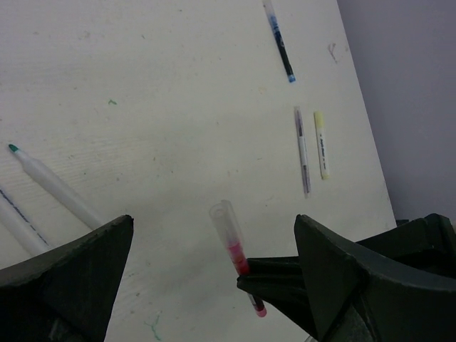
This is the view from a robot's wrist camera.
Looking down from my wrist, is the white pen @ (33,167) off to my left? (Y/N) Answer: Y.
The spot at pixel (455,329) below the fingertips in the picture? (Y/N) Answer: Y.
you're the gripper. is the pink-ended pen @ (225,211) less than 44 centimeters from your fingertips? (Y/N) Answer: Y.
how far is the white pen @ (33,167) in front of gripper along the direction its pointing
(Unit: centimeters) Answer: Approx. 7.4 centimeters.
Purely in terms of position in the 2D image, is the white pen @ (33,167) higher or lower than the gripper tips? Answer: Higher.
